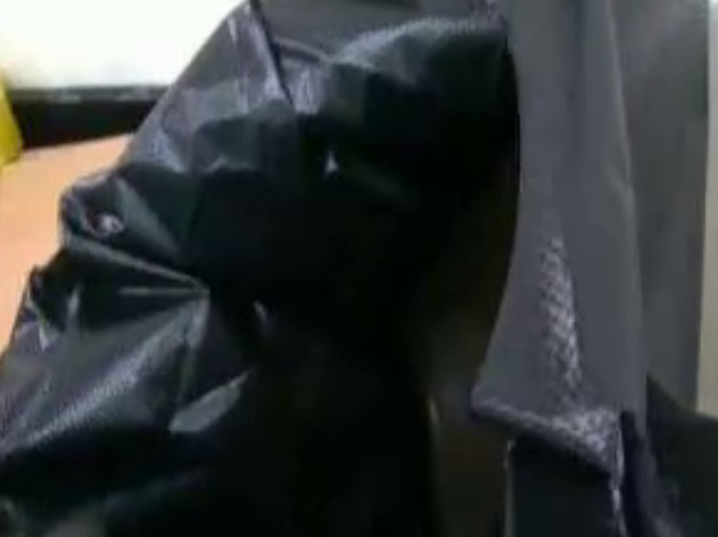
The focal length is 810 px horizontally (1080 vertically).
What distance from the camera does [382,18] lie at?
180 millimetres

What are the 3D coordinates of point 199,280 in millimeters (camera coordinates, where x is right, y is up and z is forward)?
(-34, -3, 189)

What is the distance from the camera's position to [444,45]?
0.558ft

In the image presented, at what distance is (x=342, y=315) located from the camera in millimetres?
195

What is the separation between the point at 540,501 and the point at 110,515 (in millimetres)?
109

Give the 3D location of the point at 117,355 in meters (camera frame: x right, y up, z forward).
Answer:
(-0.050, -0.015, 0.184)

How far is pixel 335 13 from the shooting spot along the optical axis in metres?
0.185

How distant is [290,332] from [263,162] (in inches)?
1.19

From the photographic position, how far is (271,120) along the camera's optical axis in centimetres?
18.2

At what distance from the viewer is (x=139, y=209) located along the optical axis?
190mm

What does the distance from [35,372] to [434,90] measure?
95 millimetres

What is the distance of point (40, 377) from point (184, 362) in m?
0.029

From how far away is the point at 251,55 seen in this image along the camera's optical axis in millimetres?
186

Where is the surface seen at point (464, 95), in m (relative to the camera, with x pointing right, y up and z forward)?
(0.022, 0.027, 0.171)

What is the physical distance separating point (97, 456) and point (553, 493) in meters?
0.111

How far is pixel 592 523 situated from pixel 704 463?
0.019 metres

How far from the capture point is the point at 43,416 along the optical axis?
177 millimetres

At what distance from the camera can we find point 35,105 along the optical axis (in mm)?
683
